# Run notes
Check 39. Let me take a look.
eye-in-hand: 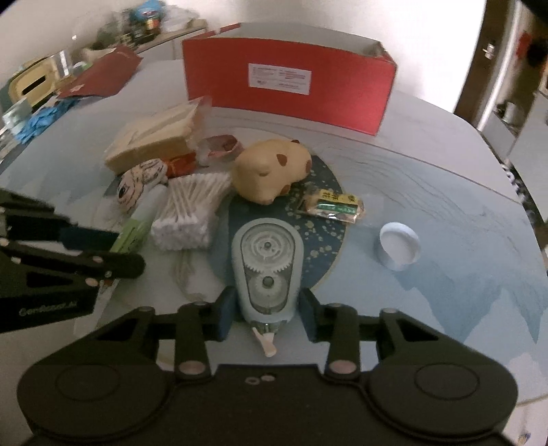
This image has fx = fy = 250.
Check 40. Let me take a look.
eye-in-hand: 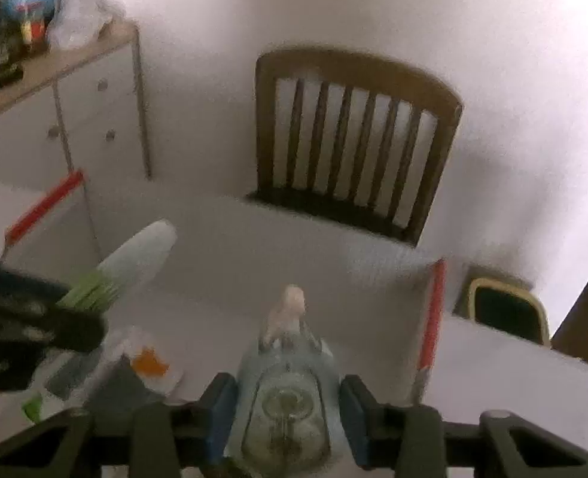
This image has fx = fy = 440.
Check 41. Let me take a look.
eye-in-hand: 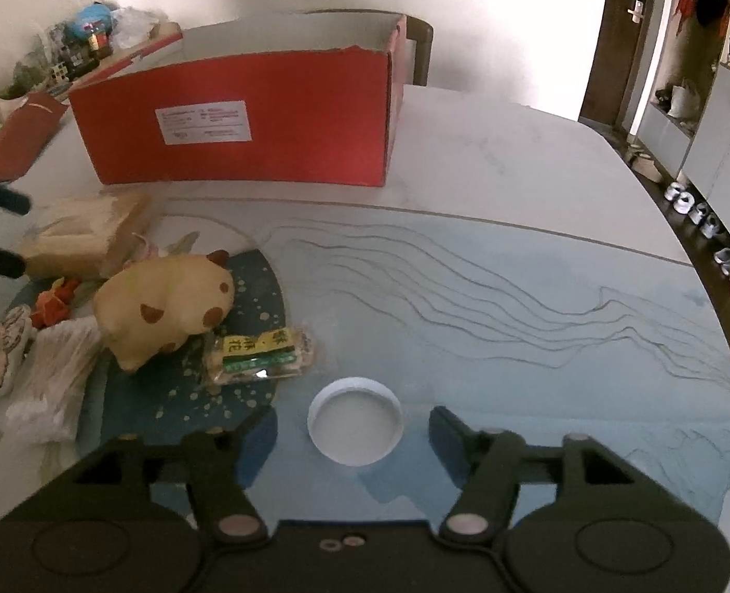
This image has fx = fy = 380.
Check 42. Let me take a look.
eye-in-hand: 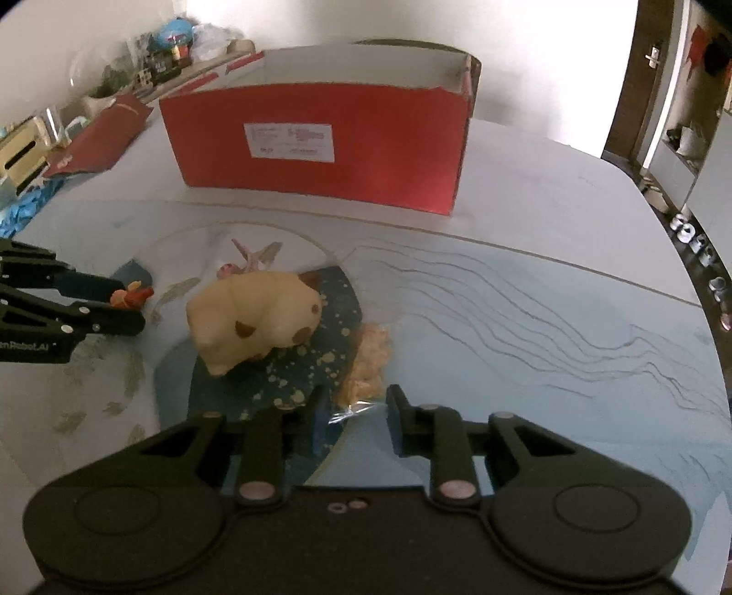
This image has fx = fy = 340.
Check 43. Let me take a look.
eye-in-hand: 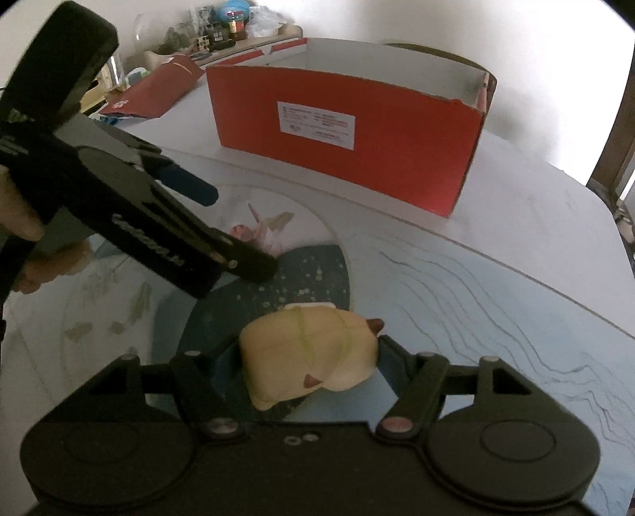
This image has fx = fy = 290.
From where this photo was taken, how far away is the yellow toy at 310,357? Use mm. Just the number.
118
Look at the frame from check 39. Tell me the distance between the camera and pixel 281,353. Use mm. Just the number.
148
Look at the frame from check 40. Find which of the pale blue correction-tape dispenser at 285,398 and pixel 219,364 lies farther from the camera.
pixel 219,364
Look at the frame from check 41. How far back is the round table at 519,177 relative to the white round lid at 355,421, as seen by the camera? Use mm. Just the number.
155
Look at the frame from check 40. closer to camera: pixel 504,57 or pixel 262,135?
pixel 504,57
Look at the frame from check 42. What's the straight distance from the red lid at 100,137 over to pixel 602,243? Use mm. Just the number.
744
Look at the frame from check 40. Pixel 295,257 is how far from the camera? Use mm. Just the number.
304
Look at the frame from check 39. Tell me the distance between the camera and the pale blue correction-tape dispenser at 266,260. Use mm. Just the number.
157
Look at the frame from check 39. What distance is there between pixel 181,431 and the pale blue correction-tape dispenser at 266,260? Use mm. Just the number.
124
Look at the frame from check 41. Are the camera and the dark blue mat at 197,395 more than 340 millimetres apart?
no
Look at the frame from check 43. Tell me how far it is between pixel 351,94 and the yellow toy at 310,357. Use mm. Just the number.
200
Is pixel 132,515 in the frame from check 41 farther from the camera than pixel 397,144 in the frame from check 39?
no
